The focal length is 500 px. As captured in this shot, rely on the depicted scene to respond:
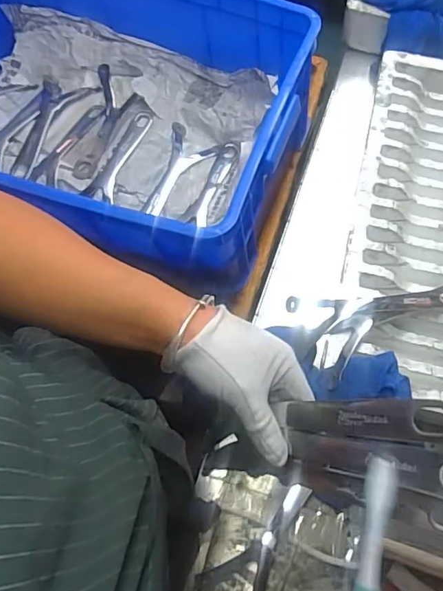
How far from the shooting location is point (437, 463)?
325 millimetres

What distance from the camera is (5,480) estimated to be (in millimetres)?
265

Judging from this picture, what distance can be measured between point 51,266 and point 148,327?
80 mm

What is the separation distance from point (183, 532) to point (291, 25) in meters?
0.588

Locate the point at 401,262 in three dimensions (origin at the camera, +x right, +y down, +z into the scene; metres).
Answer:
(0.244, -0.050, 0.636)

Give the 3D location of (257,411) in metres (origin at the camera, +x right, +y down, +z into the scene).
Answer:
(0.030, 0.073, 0.357)

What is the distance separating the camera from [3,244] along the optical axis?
1.221ft

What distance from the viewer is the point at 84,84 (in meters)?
0.787

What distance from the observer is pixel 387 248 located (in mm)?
629

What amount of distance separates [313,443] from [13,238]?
0.825 feet

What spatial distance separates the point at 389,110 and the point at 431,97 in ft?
0.321

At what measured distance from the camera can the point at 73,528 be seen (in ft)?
1.062

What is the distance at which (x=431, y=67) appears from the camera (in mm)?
711

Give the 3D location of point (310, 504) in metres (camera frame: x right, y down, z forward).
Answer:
(0.114, 0.236, 0.617)

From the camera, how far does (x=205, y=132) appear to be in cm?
74.3

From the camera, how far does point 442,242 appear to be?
0.645 metres

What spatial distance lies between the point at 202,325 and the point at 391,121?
510 millimetres

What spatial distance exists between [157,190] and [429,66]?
464mm
